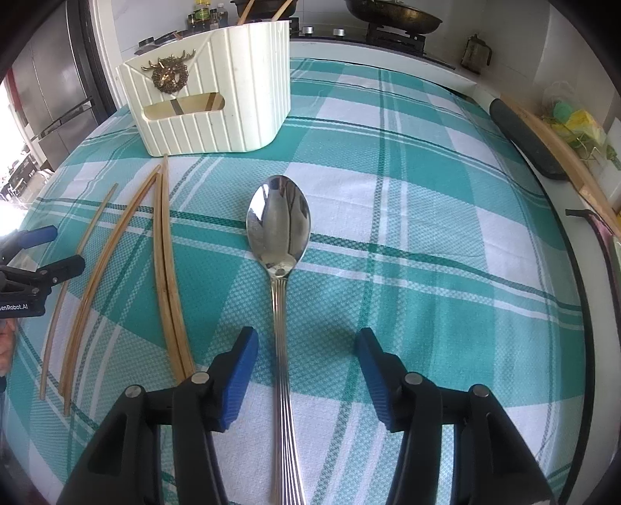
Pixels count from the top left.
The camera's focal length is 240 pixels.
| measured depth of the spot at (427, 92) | 34.3 cm. |
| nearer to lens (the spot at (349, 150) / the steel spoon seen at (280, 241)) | The steel spoon seen at (280, 241). |
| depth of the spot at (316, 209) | 17.0 cm. |
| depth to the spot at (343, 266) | 14.7 cm. |
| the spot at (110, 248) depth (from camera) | 14.7 cm. |
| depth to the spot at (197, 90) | 14.3 cm. |
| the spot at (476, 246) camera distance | 15.6 cm. |
